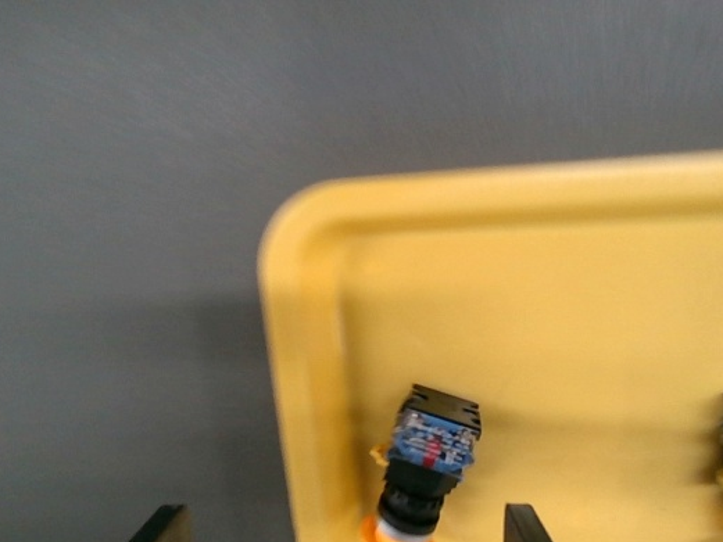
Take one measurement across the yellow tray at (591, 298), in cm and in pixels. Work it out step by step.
Physical size ≈ 19.8 cm
Edge pixels: (278, 407), (721, 405)
Size in the image = √((721 − 278)² + (407 − 405)²) = 443 px
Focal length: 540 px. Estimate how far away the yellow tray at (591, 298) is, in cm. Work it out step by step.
Distance = focal length × physical size / size in the image = 540 × 19.8 / 443 = 24.1 cm
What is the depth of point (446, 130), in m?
0.23
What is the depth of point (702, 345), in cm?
23.1
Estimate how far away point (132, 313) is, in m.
0.28
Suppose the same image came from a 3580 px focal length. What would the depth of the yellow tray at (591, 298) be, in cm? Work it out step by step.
Distance = focal length × physical size / size in the image = 3580 × 19.8 / 443 = 160.0 cm
